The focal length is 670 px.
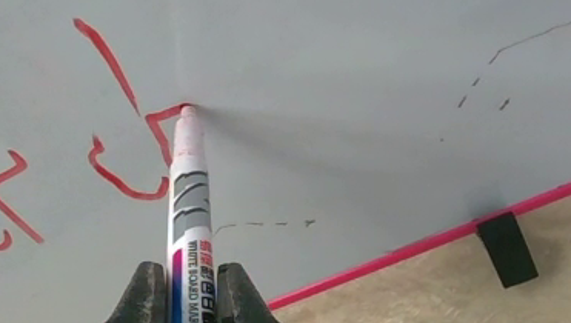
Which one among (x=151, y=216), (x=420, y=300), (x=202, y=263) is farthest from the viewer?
(x=420, y=300)

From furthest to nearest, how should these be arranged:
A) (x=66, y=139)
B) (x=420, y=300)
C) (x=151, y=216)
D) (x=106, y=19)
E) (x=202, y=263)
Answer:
(x=420, y=300), (x=151, y=216), (x=66, y=139), (x=106, y=19), (x=202, y=263)

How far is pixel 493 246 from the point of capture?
0.811 feet

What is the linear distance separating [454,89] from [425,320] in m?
0.107

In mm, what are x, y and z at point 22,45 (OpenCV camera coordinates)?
(-72, -32, 178)

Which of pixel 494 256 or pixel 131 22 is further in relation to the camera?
pixel 494 256

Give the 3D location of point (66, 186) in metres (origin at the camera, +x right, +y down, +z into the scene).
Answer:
(-0.073, 0.008, 0.216)

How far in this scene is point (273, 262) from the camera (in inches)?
9.99

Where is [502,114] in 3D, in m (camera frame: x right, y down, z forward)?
(0.065, -0.014, 0.213)

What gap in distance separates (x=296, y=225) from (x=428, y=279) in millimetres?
69

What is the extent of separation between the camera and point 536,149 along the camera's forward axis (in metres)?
0.226

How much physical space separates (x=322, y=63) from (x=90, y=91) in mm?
67

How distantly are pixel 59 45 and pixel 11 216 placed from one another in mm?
75

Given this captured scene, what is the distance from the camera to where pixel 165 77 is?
0.191 meters

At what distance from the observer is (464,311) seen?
10.50 inches

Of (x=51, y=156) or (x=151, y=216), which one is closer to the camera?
(x=51, y=156)

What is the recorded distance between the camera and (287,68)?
19.3cm

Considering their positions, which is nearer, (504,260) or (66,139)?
(66,139)

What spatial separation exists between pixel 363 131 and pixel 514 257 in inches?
3.22

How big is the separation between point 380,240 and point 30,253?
0.130 m

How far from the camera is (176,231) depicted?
0.478ft

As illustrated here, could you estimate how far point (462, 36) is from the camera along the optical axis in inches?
7.53

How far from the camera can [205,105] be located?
0.652 feet
